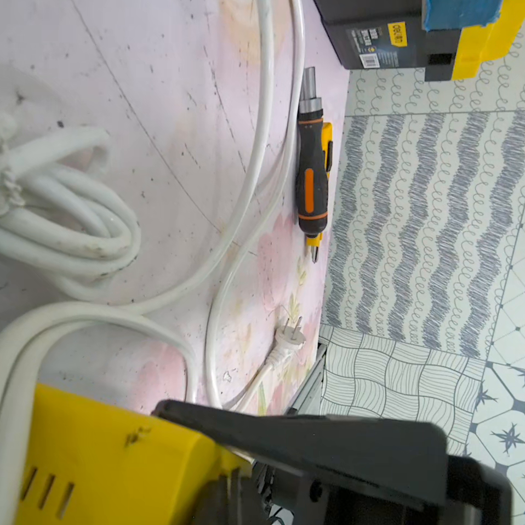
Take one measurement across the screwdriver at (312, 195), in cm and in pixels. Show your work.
Physical span ≈ 17.7 cm
Opposite edges: (310, 255), (316, 95)
Span in pixels = √((316 − 310)² + (255 − 95)²) = 160 px
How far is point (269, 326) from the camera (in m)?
0.402
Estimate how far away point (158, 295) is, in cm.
20.9
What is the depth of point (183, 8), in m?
0.195
